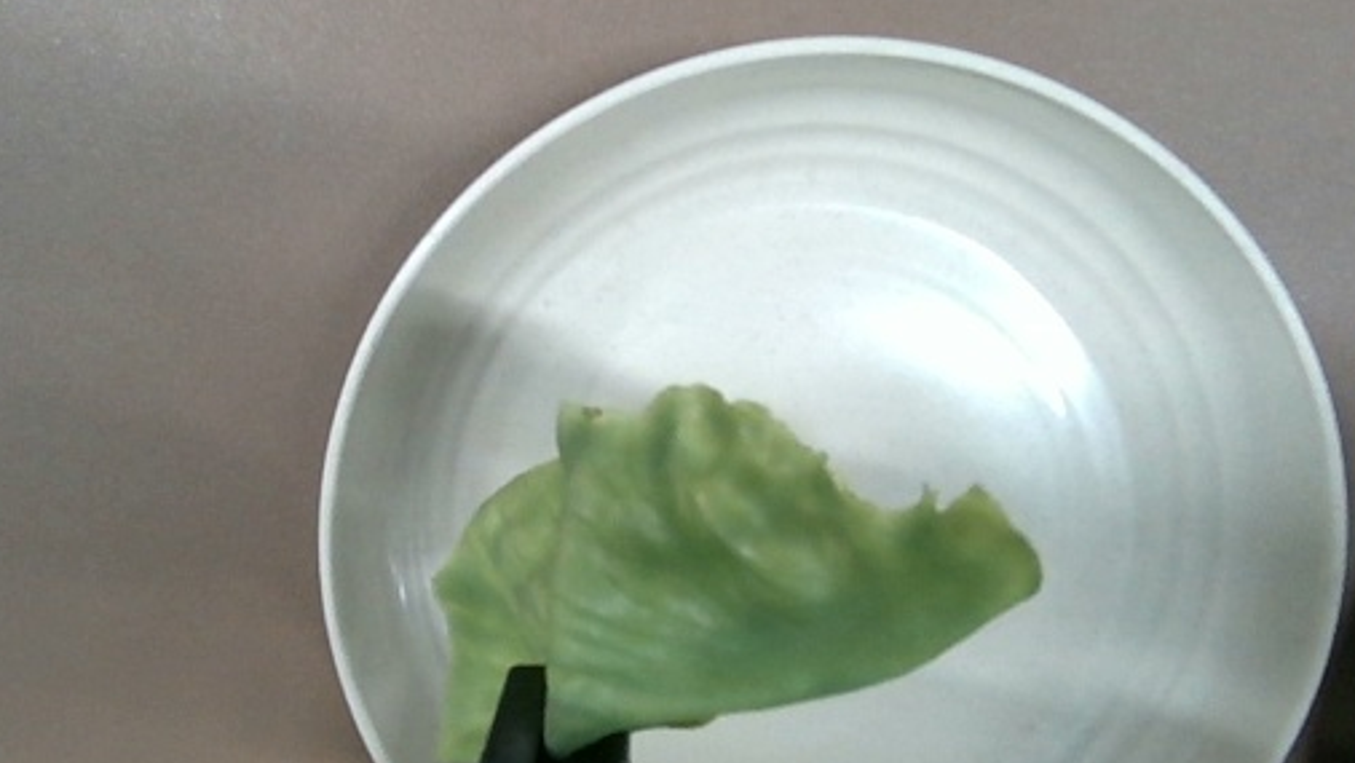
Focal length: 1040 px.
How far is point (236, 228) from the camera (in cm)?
22.1
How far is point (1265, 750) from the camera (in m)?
0.211
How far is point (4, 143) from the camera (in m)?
0.220
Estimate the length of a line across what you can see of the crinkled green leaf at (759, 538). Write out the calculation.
Real size ≈ 8.6 cm
Endpoints: (441, 605), (986, 492)
Size in pixels = sqrt((986 - 441)^2 + (605 - 492)^2) = 557 px
